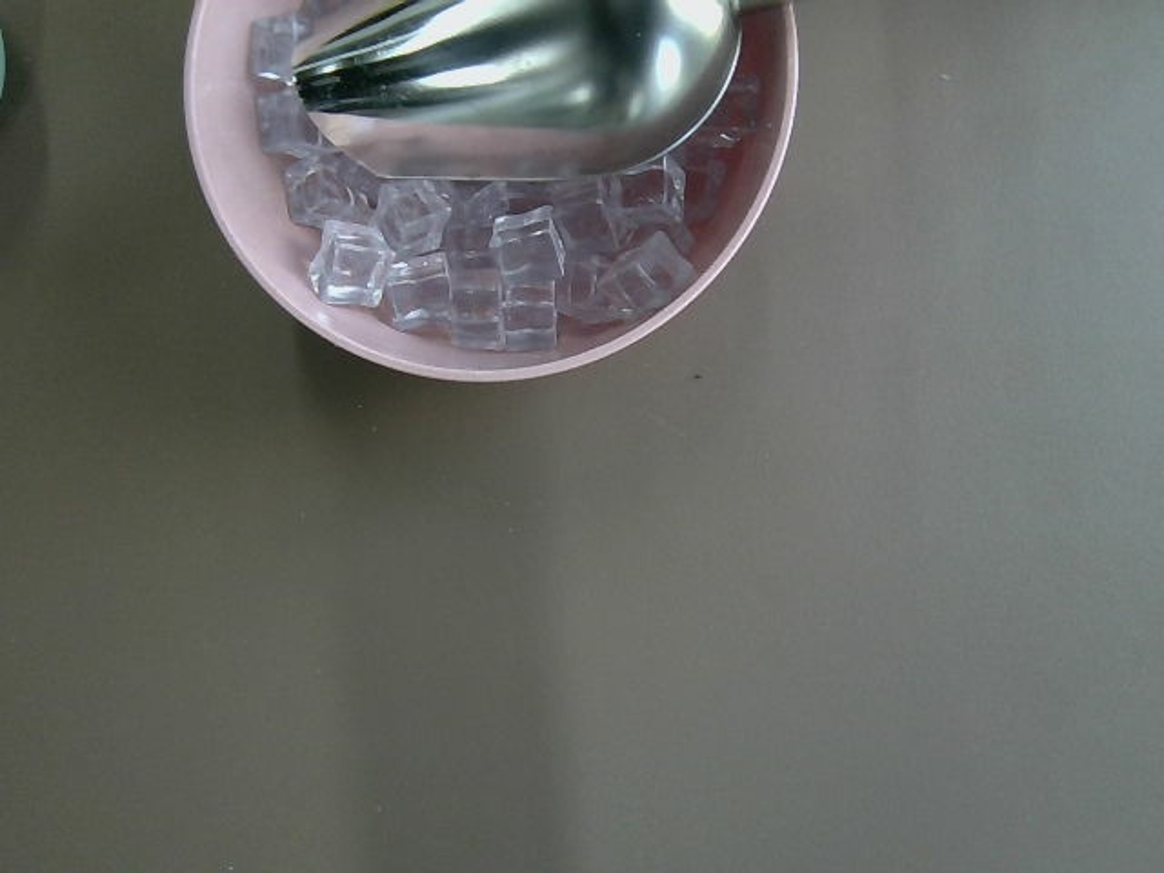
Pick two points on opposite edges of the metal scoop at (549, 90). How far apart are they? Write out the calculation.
Actual size ~ 14.2 cm
Edges: (299, 90), (722, 90)
Size in the image = 722 - 299 = 423 px
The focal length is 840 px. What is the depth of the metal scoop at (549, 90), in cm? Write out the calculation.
Distance from the camera = focal length * actual size / size in the image = 840 * 14.2 / 423 = 28.2 cm
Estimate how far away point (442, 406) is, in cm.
36.8
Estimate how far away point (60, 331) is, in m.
0.378
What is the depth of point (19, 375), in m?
0.379
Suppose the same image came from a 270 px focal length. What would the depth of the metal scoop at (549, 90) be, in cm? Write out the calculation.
Distance from the camera = focal length * actual size / size in the image = 270 * 14.2 / 423 = 9.1 cm
